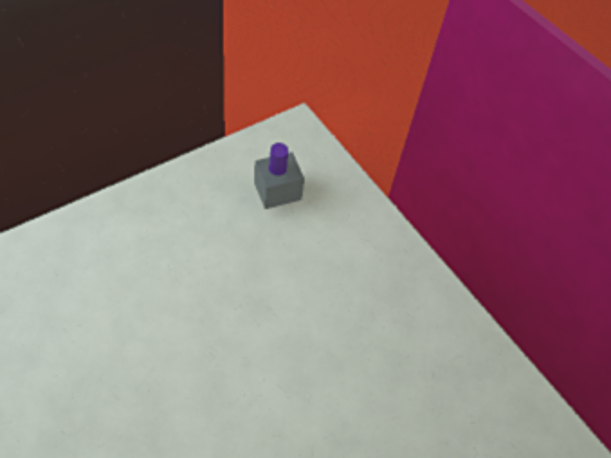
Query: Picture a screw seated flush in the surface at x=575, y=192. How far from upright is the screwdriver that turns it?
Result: 90°
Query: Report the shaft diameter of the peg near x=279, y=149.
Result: 0.03 metres
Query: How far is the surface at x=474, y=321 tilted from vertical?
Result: 90°
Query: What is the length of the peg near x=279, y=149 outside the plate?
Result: 0.05 metres
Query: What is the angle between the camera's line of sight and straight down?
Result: 34°
